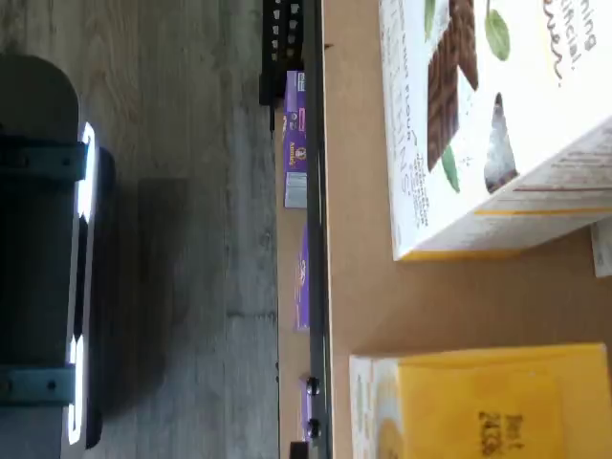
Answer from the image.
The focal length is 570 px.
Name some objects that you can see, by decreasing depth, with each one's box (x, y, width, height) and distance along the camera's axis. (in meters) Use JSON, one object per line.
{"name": "purple box", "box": [295, 226, 15, 105], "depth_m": 0.749}
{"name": "purple box", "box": [283, 71, 24, 137], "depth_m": 0.745}
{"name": "purple box", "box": [299, 379, 14, 62], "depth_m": 0.693}

